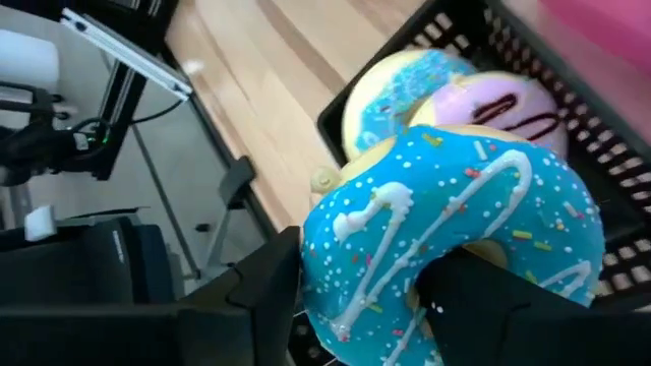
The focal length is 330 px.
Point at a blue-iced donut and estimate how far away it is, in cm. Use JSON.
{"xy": [451, 189], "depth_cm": 7.6}
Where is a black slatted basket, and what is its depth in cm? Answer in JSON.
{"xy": [473, 28], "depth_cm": 17.4}
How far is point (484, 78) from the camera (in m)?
0.138
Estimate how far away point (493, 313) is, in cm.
6.3
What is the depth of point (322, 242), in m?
0.083
